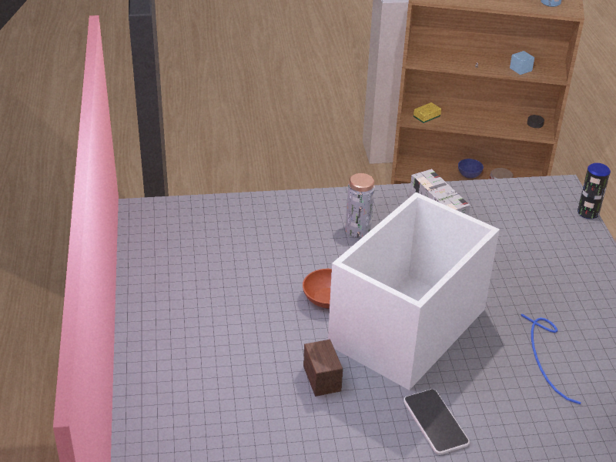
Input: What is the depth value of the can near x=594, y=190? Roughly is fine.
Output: 2.4 meters.
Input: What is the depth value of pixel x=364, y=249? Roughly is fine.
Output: 2.0 meters.
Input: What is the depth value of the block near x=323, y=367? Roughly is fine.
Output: 1.9 meters.
